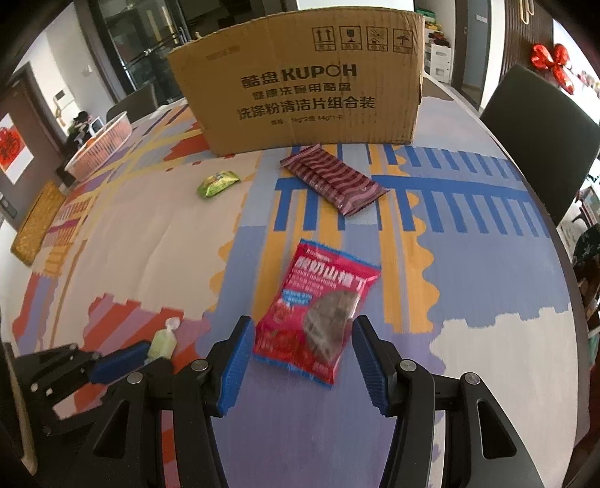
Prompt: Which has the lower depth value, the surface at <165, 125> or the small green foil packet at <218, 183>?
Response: The small green foil packet at <218, 183>.

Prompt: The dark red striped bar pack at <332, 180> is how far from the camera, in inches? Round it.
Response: Approximately 7 inches.

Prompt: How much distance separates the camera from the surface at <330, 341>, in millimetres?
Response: Approximately 118 millimetres.

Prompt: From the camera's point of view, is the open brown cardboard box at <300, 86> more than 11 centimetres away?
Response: Yes.

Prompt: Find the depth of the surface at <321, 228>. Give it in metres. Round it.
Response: Approximately 0.17 metres.

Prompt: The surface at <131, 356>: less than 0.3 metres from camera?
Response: Yes.

